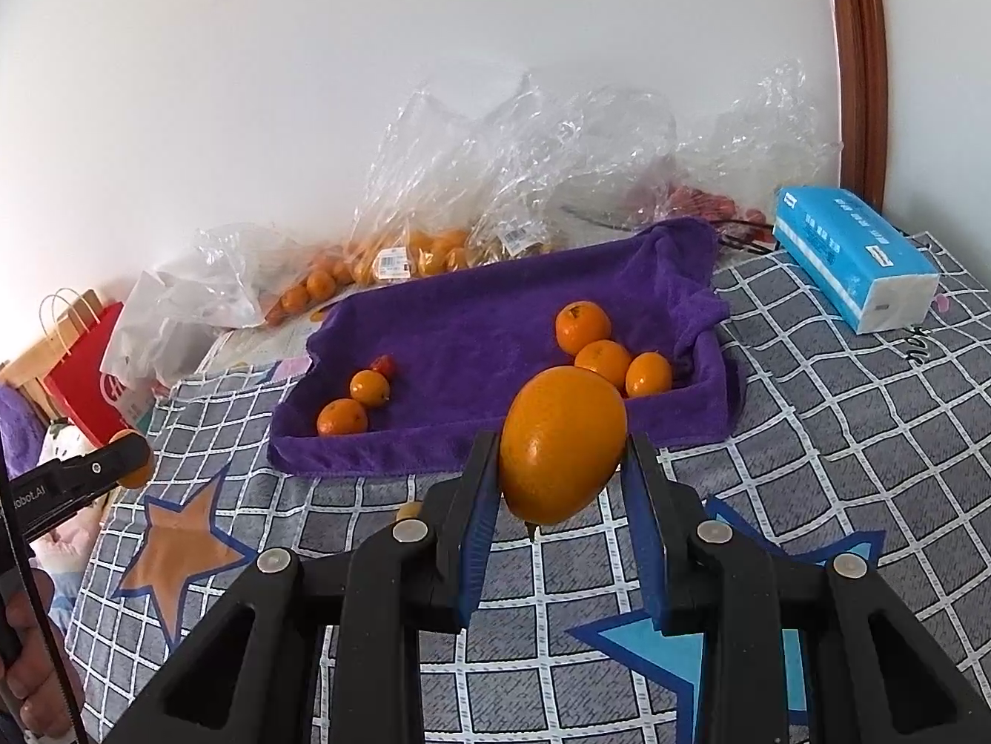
1. Determine whether the orange at (563, 435) is wider than 0.06 metres.
a) Yes
b) No
b) No
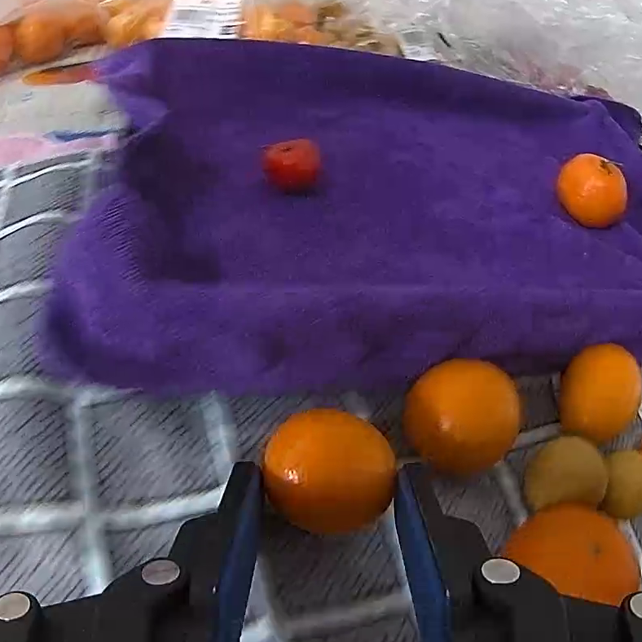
2. Determine whether the small red fruit at (293, 164) is wider than 0.037 metres.
a) No
b) Yes
a) No
